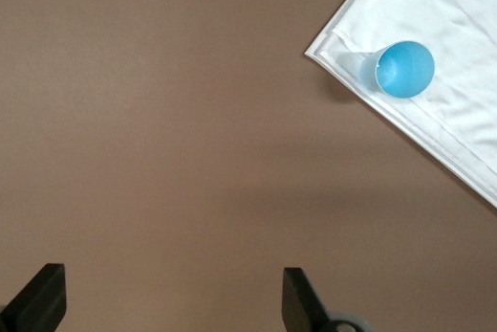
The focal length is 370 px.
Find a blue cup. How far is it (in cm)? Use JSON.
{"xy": [403, 71], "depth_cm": 54.6}
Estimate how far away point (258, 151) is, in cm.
58.1
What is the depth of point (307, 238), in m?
0.59
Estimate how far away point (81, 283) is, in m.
0.59
